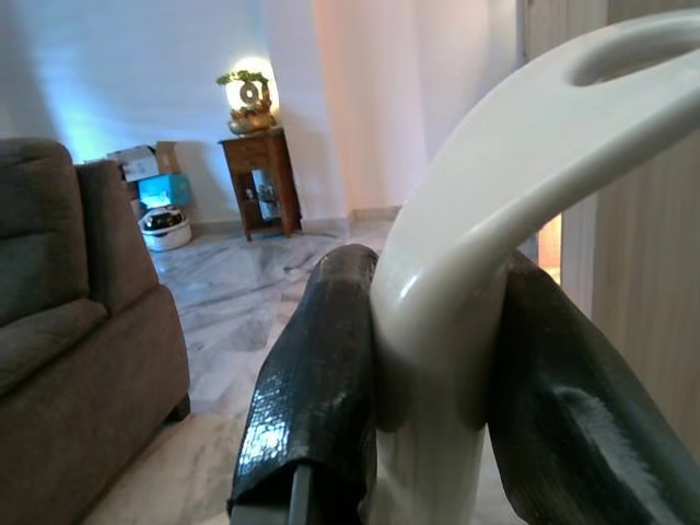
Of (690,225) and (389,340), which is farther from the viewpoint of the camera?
(690,225)

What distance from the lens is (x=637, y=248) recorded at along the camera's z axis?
0.831 metres

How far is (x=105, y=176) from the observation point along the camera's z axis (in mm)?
1115

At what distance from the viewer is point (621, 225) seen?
2.708 feet

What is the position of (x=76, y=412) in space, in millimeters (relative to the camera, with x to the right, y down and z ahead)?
(-601, 340, 966)

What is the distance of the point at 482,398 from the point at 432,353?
0.053 feet

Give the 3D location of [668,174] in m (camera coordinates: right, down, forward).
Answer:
(0.565, -0.148, 0.780)

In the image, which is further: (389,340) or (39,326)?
(39,326)

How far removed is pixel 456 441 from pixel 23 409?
1.056 m

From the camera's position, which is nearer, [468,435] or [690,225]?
[468,435]

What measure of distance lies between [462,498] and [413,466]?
0.018 metres

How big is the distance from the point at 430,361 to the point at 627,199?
2.968 feet

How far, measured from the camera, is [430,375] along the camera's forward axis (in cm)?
6.6

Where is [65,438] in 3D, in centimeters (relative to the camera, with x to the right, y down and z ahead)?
(-61.1, 38.6, 94.4)

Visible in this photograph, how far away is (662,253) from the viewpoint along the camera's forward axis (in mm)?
823

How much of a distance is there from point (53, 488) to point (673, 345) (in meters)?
1.299

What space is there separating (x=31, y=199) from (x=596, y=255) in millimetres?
1183

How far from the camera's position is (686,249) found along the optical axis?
812mm

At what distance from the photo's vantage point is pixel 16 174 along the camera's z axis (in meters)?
0.948

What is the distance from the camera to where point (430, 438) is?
7.5 centimetres

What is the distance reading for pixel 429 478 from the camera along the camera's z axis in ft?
0.269
